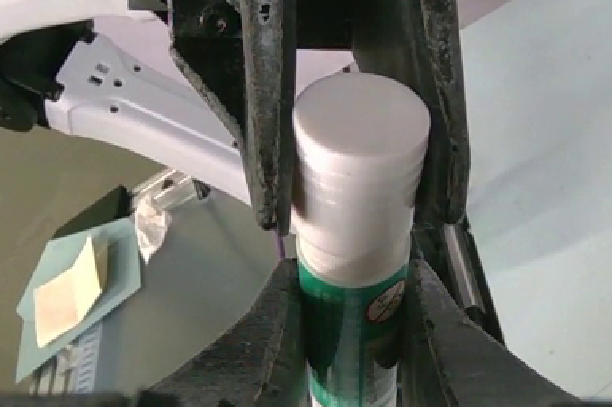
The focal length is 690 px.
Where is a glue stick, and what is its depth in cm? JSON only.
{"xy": [361, 116], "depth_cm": 9.4}
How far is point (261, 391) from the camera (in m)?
0.078
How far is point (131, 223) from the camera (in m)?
0.878
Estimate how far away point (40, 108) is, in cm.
44.5
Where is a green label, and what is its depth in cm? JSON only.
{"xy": [352, 315], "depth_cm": 10.7}
